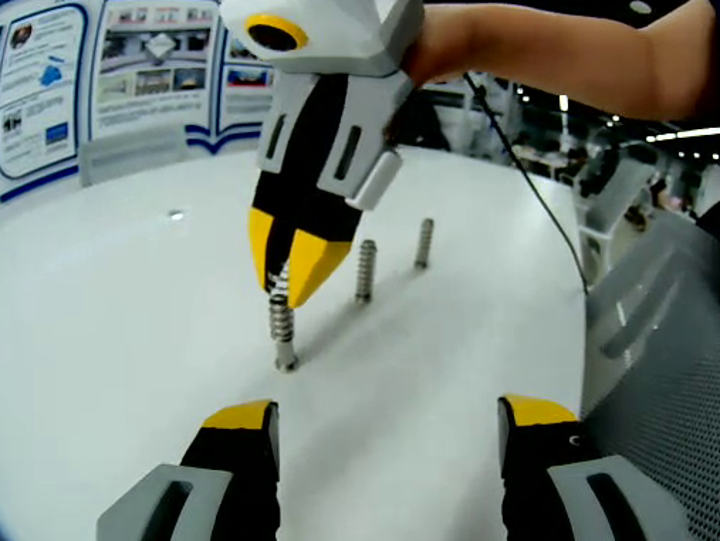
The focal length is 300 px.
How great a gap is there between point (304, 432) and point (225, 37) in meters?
2.485

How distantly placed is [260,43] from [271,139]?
0.061 metres

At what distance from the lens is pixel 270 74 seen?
2.019m

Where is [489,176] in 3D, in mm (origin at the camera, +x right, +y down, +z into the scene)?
(488, -357, 1029)

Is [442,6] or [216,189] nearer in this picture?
[442,6]

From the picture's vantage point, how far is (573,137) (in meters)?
3.235

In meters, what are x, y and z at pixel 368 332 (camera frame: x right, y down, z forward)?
(0.007, 0.051, 0.242)

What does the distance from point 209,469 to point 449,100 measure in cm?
281.3

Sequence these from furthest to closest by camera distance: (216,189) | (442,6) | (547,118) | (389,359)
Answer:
(547,118) → (216,189) → (389,359) → (442,6)

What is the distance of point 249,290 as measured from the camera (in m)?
0.277

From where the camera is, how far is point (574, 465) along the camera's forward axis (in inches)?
2.02

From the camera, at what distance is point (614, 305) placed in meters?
0.257

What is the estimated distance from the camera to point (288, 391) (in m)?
0.183

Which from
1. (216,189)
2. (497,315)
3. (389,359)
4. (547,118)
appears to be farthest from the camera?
(547,118)

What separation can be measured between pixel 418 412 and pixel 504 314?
6.01 inches

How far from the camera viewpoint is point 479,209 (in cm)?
59.6

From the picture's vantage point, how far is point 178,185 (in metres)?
0.609

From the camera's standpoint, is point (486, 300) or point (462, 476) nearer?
point (462, 476)

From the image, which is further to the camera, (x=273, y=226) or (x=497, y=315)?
(x=497, y=315)

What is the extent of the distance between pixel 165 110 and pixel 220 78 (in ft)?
1.592

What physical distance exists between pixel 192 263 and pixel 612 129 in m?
5.261

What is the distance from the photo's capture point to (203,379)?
0.180 metres

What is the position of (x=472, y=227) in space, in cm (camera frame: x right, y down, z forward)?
(19.3, -7.3, 48.9)
